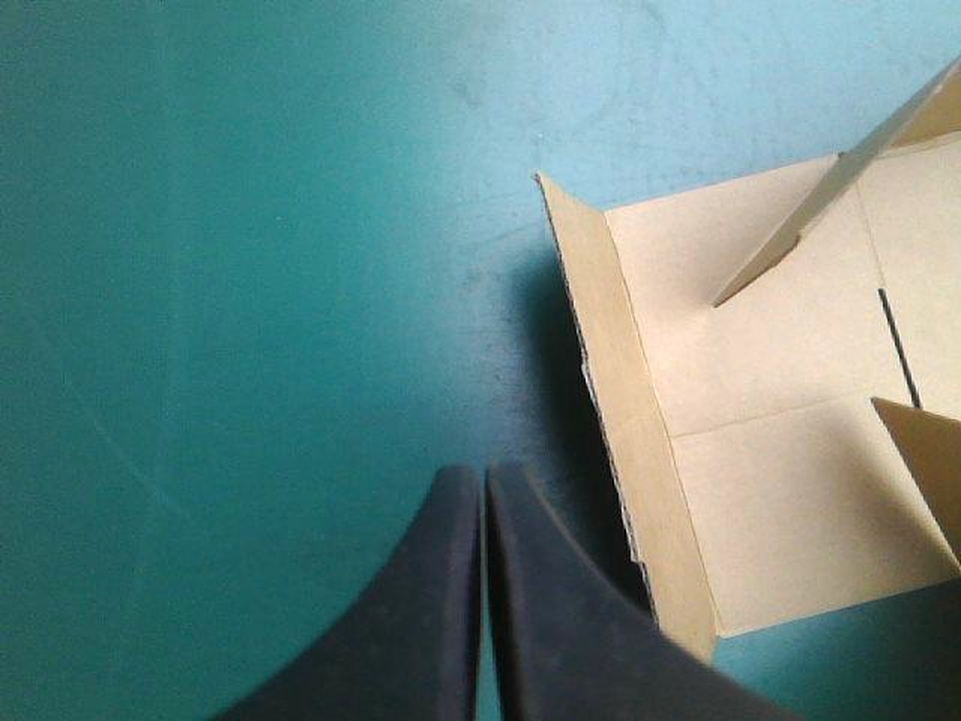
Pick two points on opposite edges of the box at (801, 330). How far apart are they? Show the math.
Physical size: about 18.3 cm
Opposite edges: (759, 172), (875, 599)
Size in the image = sqrt((875 - 759)^2 + (599 - 172)^2) = 442 px
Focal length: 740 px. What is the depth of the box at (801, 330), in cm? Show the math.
Depth = focal length * physical size / size in the image = 740 * 18.3 / 442 = 30.6 cm
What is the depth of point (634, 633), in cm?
7.1
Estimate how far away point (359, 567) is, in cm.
30.5
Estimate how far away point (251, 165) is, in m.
0.322
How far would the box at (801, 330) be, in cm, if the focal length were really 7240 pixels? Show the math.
Depth = focal length * physical size / size in the image = 7240 * 18.3 / 442 = 299.8 cm
